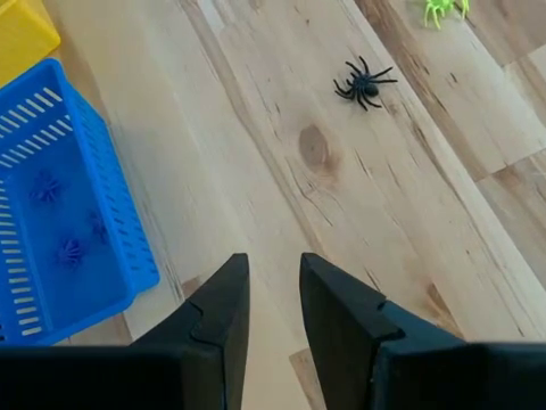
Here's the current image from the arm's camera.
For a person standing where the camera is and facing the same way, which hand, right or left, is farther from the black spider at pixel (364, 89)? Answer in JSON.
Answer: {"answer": "left"}
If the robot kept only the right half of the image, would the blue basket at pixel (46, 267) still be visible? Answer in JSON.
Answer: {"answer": "no"}
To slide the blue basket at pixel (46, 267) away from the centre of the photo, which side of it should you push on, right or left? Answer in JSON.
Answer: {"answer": "right"}
